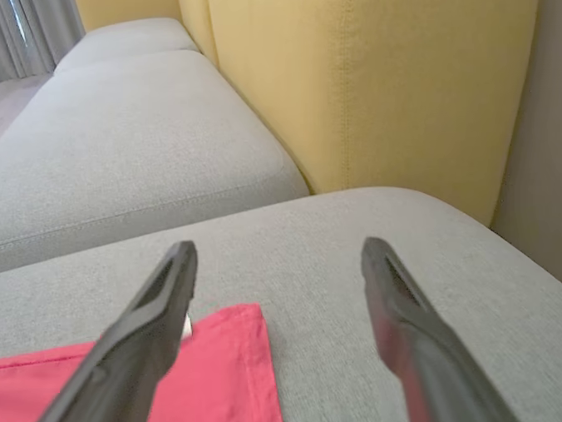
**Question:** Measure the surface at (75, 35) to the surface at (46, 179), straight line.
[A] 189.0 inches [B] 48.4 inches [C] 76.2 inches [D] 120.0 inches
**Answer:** D

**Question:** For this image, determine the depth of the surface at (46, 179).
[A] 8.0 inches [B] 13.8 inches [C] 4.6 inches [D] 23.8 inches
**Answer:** D

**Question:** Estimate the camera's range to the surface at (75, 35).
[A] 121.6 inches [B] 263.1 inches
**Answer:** A

